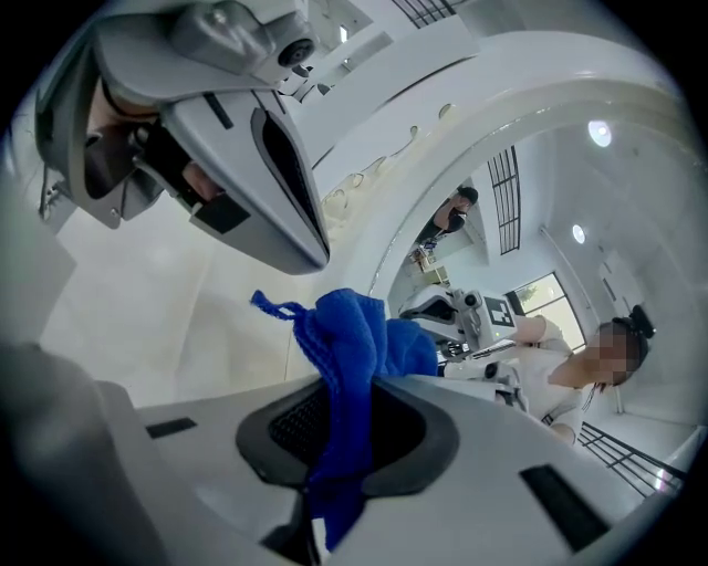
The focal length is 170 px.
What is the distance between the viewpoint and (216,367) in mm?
129

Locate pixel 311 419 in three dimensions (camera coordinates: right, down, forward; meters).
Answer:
(-0.021, 0.066, 0.069)

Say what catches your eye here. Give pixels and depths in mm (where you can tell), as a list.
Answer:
- mirror [553,266]
- cloth [352,348]: 90 mm

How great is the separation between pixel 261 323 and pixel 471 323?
0.927ft

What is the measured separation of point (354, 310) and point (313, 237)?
47 millimetres

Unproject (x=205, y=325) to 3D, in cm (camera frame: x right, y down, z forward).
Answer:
(-15.4, 4.0, 13.8)

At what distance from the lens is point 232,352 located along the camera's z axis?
0.149m

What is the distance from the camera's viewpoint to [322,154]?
0.847 m

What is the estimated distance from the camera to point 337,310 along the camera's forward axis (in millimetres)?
96

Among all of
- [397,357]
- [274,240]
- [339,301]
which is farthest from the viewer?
[397,357]

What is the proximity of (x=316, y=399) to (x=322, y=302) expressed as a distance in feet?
0.178

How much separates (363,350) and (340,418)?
3.9cm

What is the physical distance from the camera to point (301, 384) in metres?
0.082

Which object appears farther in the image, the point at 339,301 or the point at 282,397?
the point at 339,301

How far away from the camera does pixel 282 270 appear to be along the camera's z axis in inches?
3.31

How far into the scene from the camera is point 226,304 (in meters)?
0.162

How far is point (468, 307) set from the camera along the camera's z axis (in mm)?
217

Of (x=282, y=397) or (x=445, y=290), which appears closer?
(x=282, y=397)
